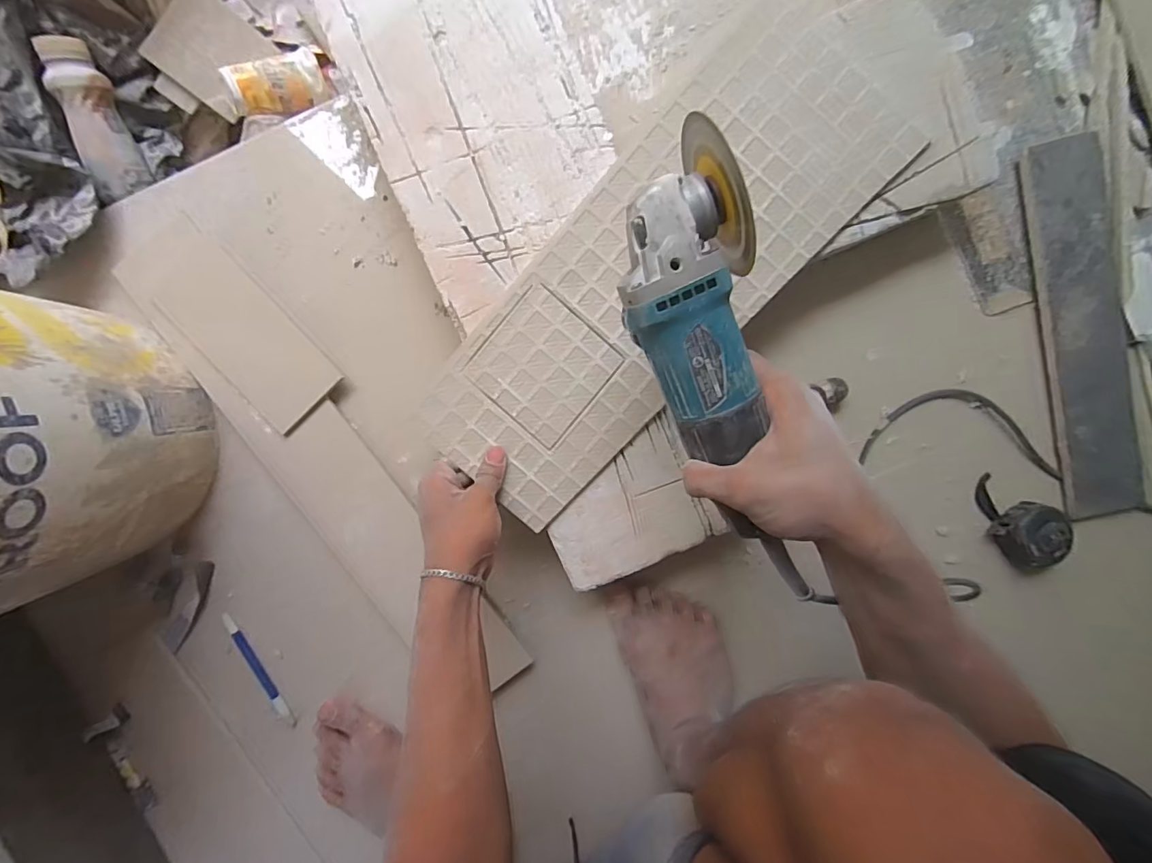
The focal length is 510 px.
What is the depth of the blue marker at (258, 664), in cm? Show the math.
Opposite edges: (223, 614), (293, 726)
True span parallel to the image plane ≈ 15.2 cm
Span in pixels = sqrt((293 - 223)^2 + (726 - 614)^2) = 132 px
Depth = focal length * true span / span in pixels = 510 * 15.2 / 132 = 58.7 cm
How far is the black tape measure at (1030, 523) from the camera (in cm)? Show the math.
Opposite edges: (974, 494), (1073, 546)
True span parallel to the image plane ≈ 12.1 cm
Span in pixels = sqrt((1073 - 974)^2 + (546 - 494)^2) = 112 px
Depth = focal length * true span / span in pixels = 510 * 12.1 / 112 = 55.1 cm
